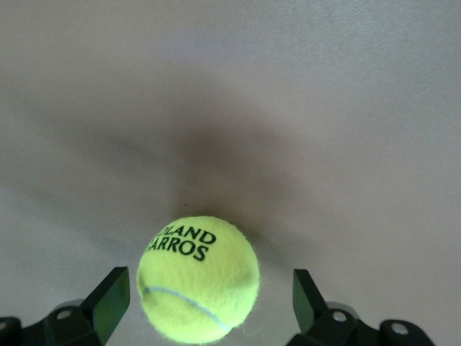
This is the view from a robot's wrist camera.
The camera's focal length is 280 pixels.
Prompt: What's the horizontal offset of the tennis ball at (198, 277) from the tool tip in this view (centimeters)?
Response: left 0.5 centimeters

